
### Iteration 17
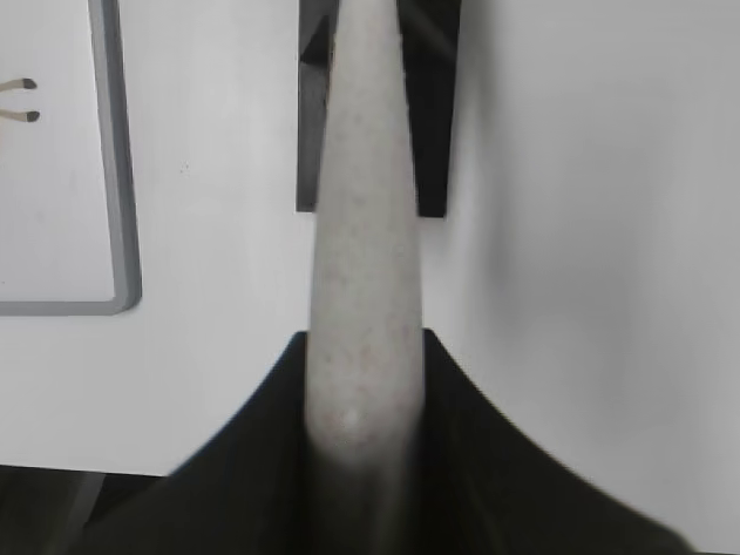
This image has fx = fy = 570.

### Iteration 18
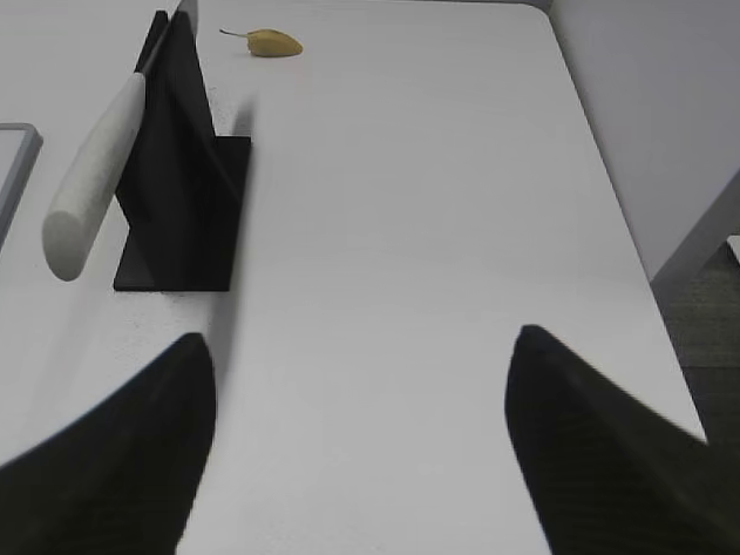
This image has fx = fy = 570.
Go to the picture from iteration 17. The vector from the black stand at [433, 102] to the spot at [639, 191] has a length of 11.6 cm.
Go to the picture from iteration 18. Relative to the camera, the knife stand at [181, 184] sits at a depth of 38.7 cm.
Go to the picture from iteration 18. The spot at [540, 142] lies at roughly 51.4 cm from the camera.
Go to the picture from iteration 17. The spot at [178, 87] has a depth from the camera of 29.5 cm.
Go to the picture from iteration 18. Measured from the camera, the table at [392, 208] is 46.3 cm away.
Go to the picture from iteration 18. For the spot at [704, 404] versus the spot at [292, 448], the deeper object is the spot at [704, 404].
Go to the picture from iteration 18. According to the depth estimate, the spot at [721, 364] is 126.0 cm from the camera.
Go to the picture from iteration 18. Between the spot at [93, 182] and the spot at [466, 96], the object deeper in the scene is the spot at [466, 96].
